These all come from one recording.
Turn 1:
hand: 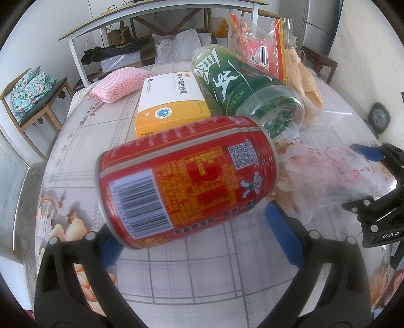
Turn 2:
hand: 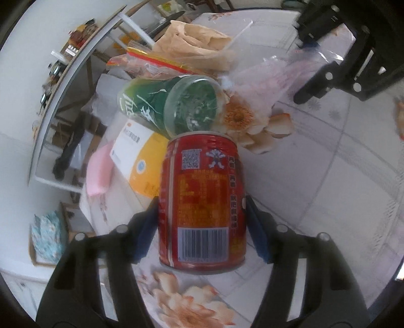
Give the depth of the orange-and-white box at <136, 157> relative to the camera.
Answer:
about 19.1 cm
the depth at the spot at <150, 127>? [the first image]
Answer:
about 13.7 cm
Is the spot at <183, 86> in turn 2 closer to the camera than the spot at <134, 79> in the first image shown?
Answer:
yep
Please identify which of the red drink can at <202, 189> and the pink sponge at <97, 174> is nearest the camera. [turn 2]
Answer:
the red drink can
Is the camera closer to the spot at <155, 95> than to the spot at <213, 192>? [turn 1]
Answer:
nope
